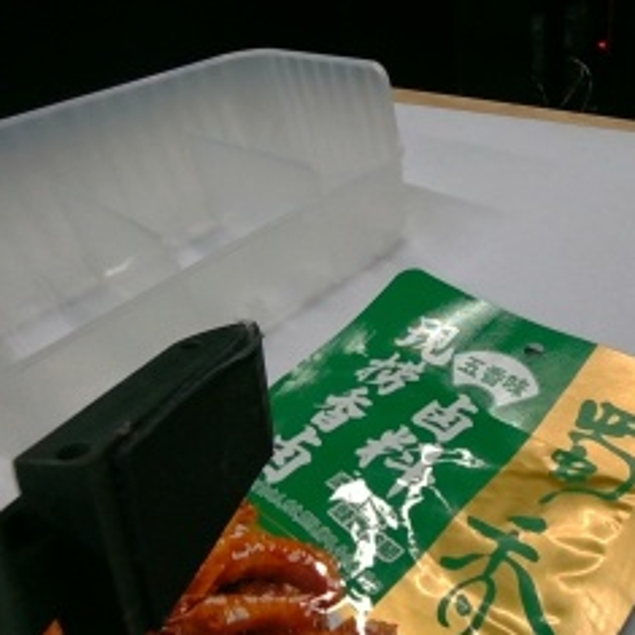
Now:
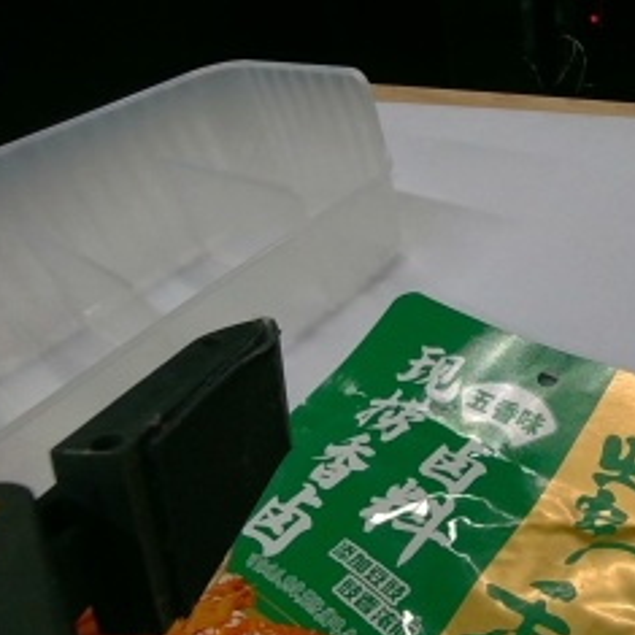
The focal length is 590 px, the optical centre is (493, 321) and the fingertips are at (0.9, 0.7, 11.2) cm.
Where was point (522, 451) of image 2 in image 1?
[506, 410]
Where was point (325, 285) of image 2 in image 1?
[333, 258]
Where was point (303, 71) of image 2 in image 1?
[327, 62]
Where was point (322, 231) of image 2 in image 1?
[335, 206]
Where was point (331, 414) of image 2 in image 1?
[333, 370]
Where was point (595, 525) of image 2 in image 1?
[568, 474]
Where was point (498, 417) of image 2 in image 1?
[486, 380]
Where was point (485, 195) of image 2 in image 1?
[486, 191]
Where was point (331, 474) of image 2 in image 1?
[330, 419]
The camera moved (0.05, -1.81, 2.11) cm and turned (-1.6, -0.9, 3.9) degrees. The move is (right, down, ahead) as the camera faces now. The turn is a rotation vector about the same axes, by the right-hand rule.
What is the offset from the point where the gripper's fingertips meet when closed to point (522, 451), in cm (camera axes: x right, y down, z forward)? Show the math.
Match in image 1: (506, 410)
Lens distortion: small
Without the rotation = (506, 410) rotated by (1.6, 0.9, -3.9) degrees = (521, 392)
Shift in y = 392 − 451 = -59 px
Pixels from centre = 392 − 321 = 71 px
Depth = (focal length × move down − pixels from centre × move ahead) / shift = (590 × (-1.81) − 71 × 2.11) / (-59) = (-1067.9 − 149.81) / (-59) = -1217.71 / (-59) = 20.6 cm
Right of the camera = (x − centre x) × depth / focal length = (522 − 493) × 20.6 / 590 = 1.0 cm
Down from the camera = (y − centre y) × depth / focal length = (451 − 321) × 20.6 / 590 = 4.5 cm
From the fingertips = (right, down, depth) − fingertips = (1.0, 4.5, 20.6) − (0.9, 0.7, 11.2) = (0.1, 3.8, 9.4) cm
Is that point where the fingertips would close? no
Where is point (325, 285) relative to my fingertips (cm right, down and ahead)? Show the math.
Match in image 1: (333, 258)
Lens distortion: small
Without the rotation = (333, 258) rotated by (1.6, 0.9, -3.9) degrees = (338, 252)
Shift in y = 252 − 285 = -33 px
Pixels from centre = 252 − 321 = -69 px
Depth = (focal length × move down − pixels from centre × move ahead) / shift = (590 × (-1.81) − (-69) × 2.11) / (-33) = (-1067.9 − (-145.59)) / (-33) = -922.31 / (-33) = 27.9 cm
Right of the camera = (x − centre x) × depth / focal length = (325 − 493) × 27.9 / 590 = -7.9 cm
Down from the camera = (y − centre y) × depth / focal length = (285 − 321) × 27.9 / 590 = -1.7 cm
From the fingertips = (right, down, depth) − fingertips = (-7.9, -1.7, 27.9) − (0.9, 0.7, 11.2) = (-8.8, -2.4, 16.7) cm
Is that point where the fingertips would close? no
